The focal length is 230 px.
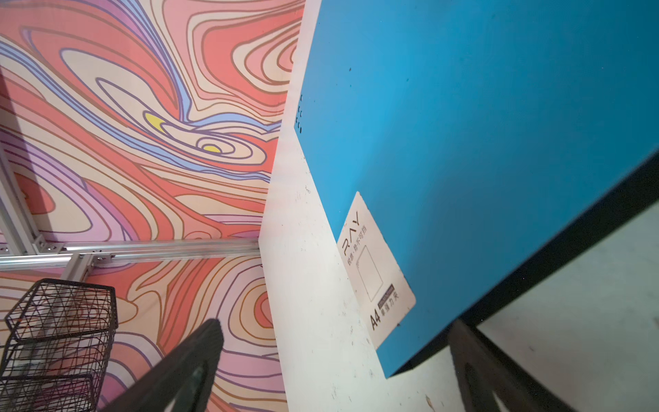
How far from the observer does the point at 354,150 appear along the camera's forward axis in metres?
0.177

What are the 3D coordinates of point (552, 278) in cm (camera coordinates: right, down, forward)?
(9.5, 3.1, 9.9)

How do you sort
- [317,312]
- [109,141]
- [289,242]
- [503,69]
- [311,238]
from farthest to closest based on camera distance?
[109,141], [289,242], [311,238], [317,312], [503,69]

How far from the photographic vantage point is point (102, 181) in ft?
1.551

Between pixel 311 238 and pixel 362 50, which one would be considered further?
pixel 311 238

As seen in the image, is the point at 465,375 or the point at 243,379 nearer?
the point at 465,375

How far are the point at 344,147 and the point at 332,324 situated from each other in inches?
7.48

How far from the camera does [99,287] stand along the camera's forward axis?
356 mm

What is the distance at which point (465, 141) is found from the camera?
0.094m

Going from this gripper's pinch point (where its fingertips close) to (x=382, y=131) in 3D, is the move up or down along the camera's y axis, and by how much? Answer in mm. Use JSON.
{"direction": "up", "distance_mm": 95}

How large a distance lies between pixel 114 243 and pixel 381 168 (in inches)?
27.12

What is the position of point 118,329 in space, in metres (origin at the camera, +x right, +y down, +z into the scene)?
(-0.416, 0.231, 0.450)

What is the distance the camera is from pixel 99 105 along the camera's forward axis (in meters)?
0.405

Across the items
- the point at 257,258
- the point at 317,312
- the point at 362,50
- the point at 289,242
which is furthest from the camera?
the point at 257,258

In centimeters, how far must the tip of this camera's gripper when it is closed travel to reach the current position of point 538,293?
9.5

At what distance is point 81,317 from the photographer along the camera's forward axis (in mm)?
403

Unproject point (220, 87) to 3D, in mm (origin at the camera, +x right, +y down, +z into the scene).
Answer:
(-214, -210, 446)

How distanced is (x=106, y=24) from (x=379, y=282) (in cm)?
52.5

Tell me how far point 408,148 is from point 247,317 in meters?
0.556

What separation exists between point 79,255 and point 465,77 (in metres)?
0.736

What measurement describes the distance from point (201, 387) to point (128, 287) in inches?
23.62

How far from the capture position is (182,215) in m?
0.574

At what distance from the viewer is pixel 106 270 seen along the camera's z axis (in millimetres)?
521

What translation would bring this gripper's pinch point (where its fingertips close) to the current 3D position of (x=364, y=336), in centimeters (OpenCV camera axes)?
(3.2, 6.4, 11.9)

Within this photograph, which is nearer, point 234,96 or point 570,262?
point 570,262

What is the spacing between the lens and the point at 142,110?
16.87 inches

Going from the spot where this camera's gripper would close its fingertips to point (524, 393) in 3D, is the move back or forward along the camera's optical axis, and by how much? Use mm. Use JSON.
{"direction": "back", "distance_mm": 34}
